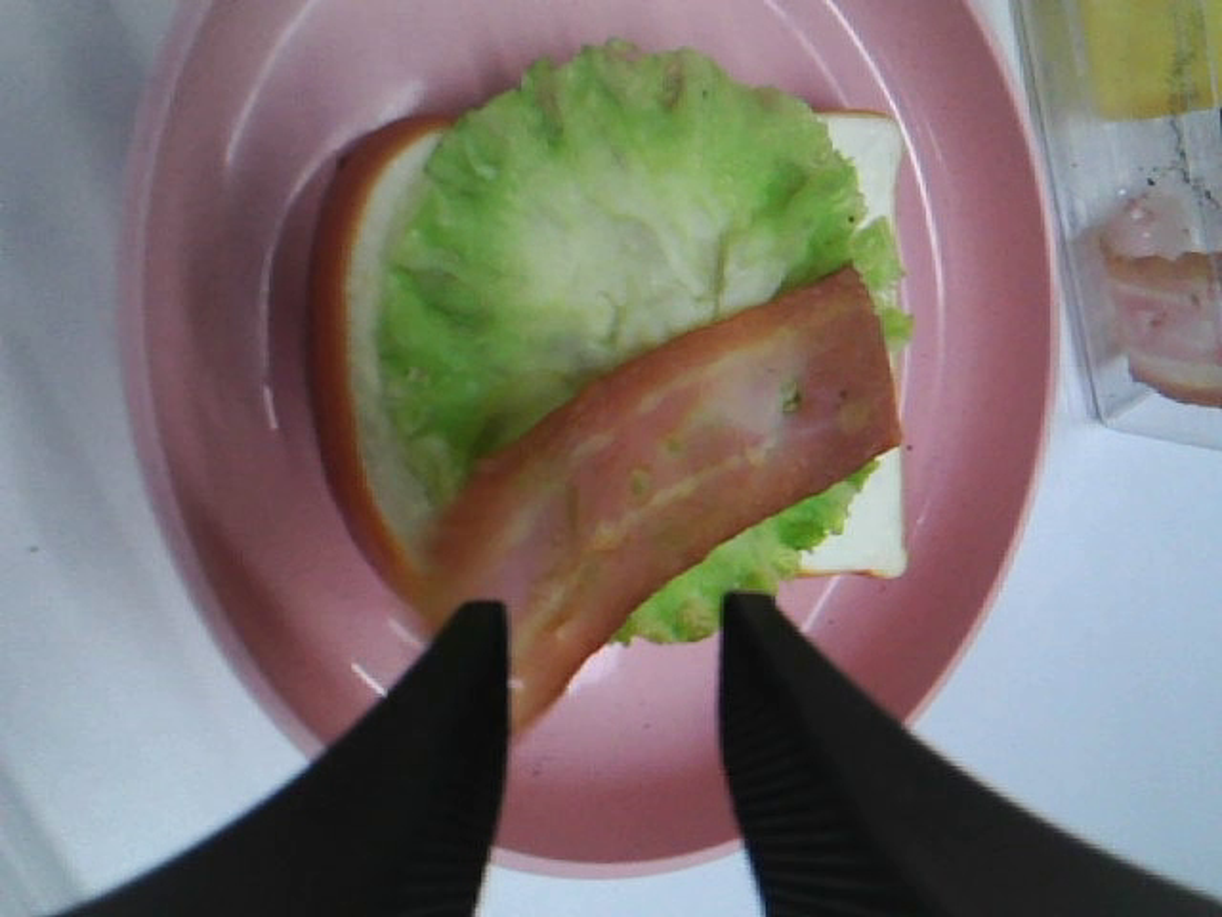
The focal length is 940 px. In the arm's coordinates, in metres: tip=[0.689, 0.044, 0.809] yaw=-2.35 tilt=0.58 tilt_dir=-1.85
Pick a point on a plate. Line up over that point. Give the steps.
Plate: pixel (264, 86)
Going straight down, the gripper lands at: (477, 584)
Gap right in the picture ≈ -0.027 m
Gap up in the picture ≈ 0.081 m
Picture right, in the arm's axes = (cos(yaw), sin(yaw)) = (cos(-2.35), sin(-2.35)) = (-0.703, -0.711)
Picture up, in the arm's axes = (-sin(yaw), cos(yaw)) = (0.711, -0.703)
Move = gap right × picture right + gap up × picture up = -0.027 × (-0.703, -0.711) + 0.081 × (0.711, -0.703) = (0.077, -0.038) m
Target = tip + move = (0.689, 0.044) + (0.077, -0.038) = (0.766, 0.006) m
Distance to move = √(0.077² + (-0.038)²) = 0.086 m
Already lined up (within 0.02 m)? 0.086 ≥ 0.02, so no
